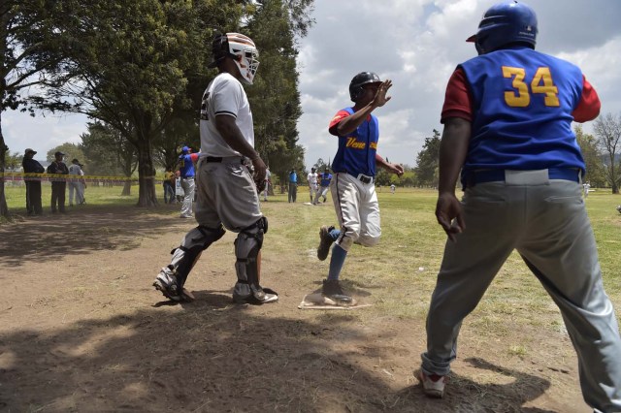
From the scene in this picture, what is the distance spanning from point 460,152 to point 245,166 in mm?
2216

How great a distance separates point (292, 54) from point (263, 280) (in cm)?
2506

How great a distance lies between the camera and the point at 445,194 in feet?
7.20

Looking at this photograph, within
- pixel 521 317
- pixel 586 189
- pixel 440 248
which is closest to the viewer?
pixel 521 317

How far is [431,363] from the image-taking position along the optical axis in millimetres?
2377

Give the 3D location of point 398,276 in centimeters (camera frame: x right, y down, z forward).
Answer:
(108, 86, 550)

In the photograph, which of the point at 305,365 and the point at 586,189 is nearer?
the point at 305,365

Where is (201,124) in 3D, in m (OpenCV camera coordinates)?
(-0.99, -0.74, 4.05)

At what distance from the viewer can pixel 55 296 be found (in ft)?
14.1

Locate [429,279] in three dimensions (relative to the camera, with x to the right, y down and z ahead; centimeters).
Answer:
(141, 87, 531)

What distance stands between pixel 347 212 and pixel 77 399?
2694mm

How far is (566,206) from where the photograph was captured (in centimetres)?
203

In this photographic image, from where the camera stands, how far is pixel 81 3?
8.98 m

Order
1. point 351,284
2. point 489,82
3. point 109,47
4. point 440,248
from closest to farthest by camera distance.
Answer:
point 489,82
point 351,284
point 440,248
point 109,47

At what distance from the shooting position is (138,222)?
1226cm

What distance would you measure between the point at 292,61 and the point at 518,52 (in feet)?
83.9

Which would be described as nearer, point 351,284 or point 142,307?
point 142,307

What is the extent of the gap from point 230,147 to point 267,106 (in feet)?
61.7

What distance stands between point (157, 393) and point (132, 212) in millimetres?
15080

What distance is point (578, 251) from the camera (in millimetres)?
2072

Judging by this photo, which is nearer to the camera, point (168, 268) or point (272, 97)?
point (168, 268)

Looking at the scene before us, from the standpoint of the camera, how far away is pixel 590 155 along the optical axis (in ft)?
226

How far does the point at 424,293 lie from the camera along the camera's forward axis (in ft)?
15.2
